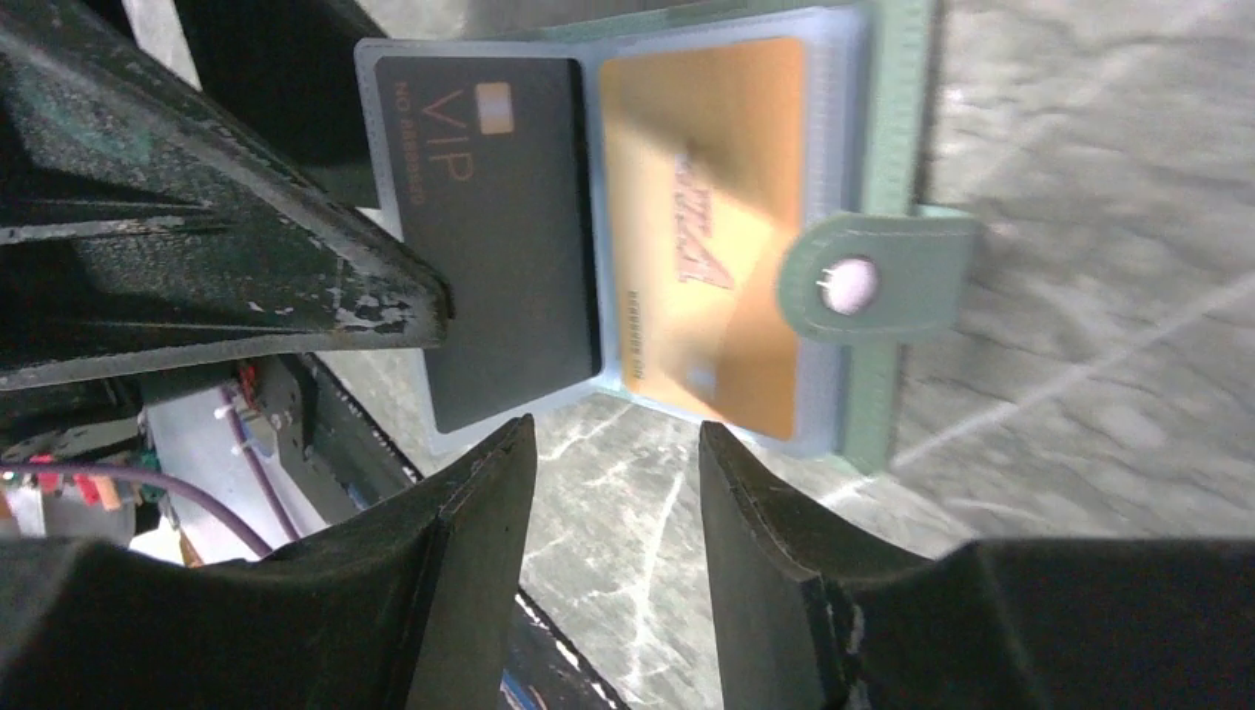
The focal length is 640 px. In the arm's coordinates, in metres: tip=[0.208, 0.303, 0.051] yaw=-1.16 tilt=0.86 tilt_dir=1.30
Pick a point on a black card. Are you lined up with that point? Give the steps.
Black card: pixel (481, 111)
Where the gripper would land, going straight down: (682, 398)
Offset right in the image: about -0.036 m
Offset up in the image: about 0.069 m
Image right, in the arm's axes = (cos(yaw), sin(yaw)) = (cos(-1.16), sin(-1.16)) = (0.399, -0.917)
Image up, in the arm's axes = (-sin(yaw), cos(yaw)) = (0.917, 0.399)
Move = offset right * image right + offset up * image up = -0.036 * (0.399, -0.917) + 0.069 * (0.917, 0.399) = (0.049, 0.061) m
New position = tip + move = (0.208, 0.303) + (0.049, 0.061) = (0.257, 0.364) m
Length of the move = sqrt(0.049^2 + 0.061^2) = 0.078 m
Lined up (within 0.02 m)? 0.078 >= 0.02, so no
